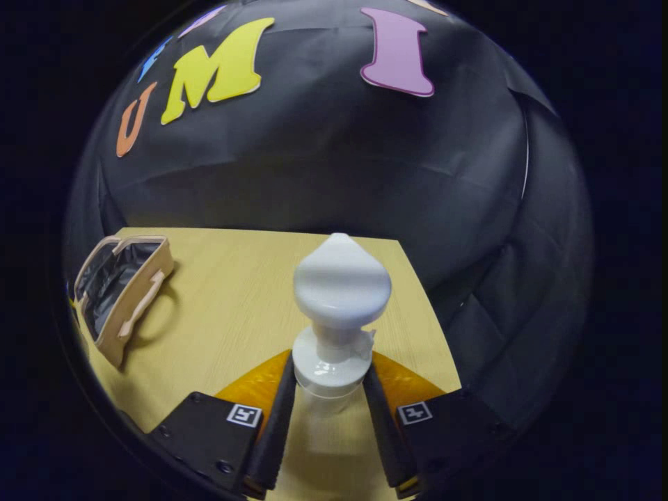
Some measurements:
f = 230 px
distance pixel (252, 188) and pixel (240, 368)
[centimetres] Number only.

45

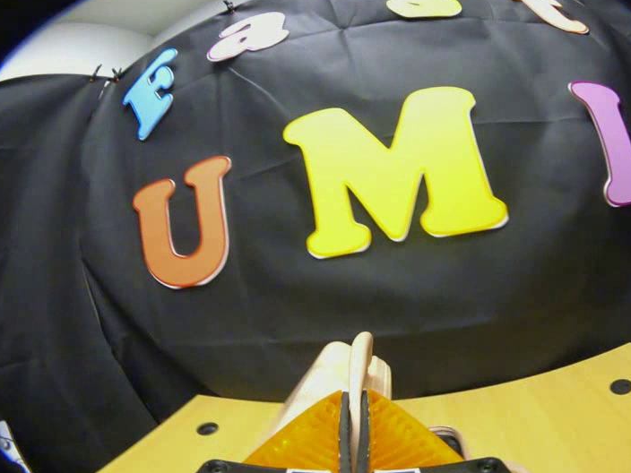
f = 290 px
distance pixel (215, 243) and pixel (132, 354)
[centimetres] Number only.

48

